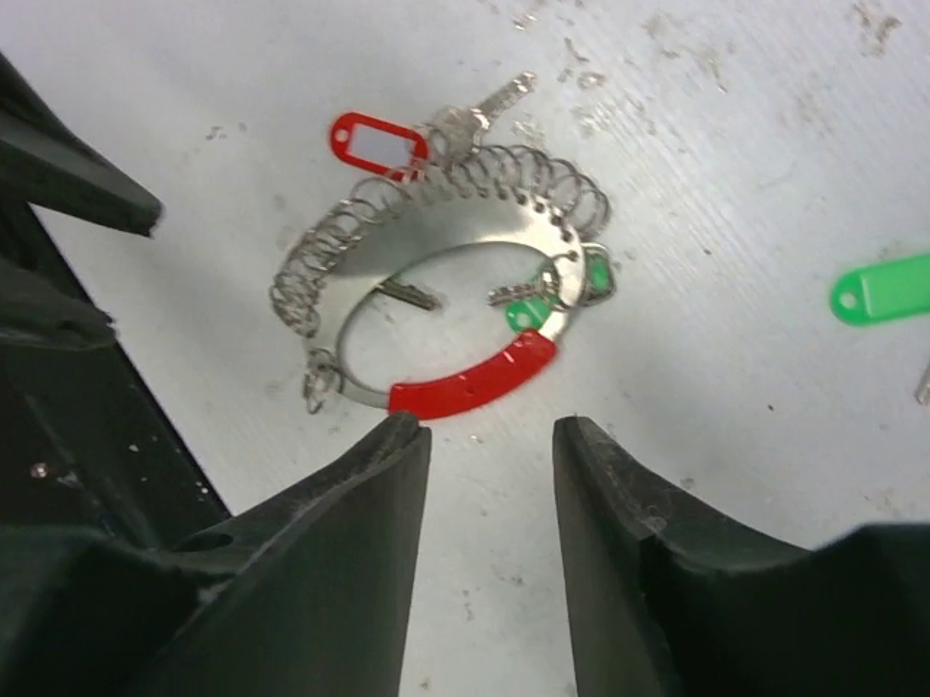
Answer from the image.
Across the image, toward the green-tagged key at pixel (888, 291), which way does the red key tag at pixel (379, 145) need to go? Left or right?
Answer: right
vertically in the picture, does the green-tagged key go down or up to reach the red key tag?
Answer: up
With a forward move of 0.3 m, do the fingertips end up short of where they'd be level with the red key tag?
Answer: no
